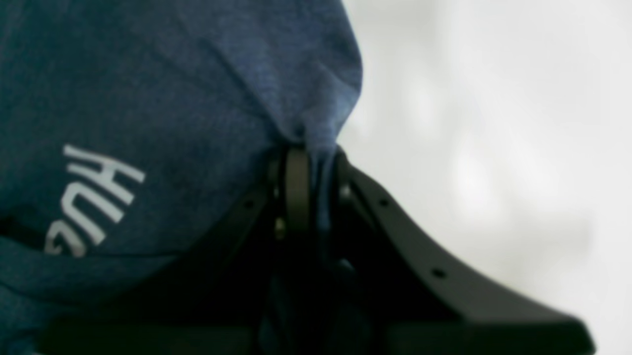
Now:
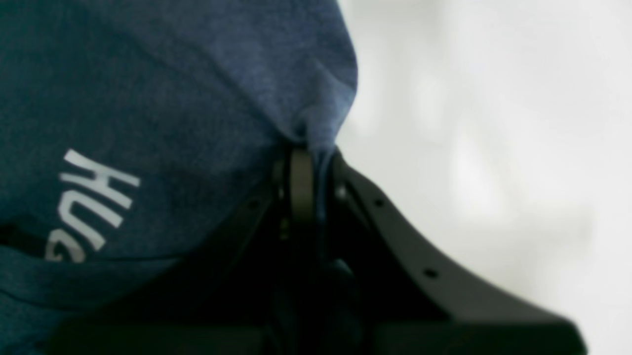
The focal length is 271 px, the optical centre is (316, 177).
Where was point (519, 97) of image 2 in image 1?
[495, 66]
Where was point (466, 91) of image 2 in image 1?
[441, 63]
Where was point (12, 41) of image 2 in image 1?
out of view
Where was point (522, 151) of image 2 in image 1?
[501, 121]
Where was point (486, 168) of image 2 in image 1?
[466, 141]
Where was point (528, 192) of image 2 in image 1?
[510, 163]
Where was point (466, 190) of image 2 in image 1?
[446, 164]
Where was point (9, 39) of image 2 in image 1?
out of view
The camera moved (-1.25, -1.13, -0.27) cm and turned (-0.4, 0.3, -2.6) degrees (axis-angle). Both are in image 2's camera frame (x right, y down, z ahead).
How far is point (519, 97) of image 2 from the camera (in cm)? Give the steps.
Same point in image 1: (495, 66)
Lens distortion: small
With the camera's turn undone = (495, 66) rotated by (0.4, -0.3, 2.6) degrees = (498, 72)
Parallax in y = 72 − 97 = -25 px
Pixels from centre = 72 − 177 = -105 px
Depth = (focal length × move down − pixels from centre × move ahead) ÷ parallax = (271 × (-1.13) − (-105) × (-0.27)) ÷ (-25) = (-306.23 − 28.35) ÷ (-25) = -334.58 ÷ (-25) = 13.4 cm
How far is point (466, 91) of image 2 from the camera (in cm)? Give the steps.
Same point in image 1: (441, 63)
Lens distortion: small
With the camera's turn undone = (441, 63) rotated by (0.4, -0.3, 2.6) degrees = (445, 67)
Parallax in y = 67 − 91 = -24 px
Pixels from centre = 67 − 177 = -110 px
Depth = (focal length × move down − pixels from centre × move ahead) ÷ parallax = (271 × (-1.13) − (-110) × (-0.27)) ÷ (-24) = (-306.23 − 29.7) ÷ (-24) = -335.93 ÷ (-24) = 14.0 cm
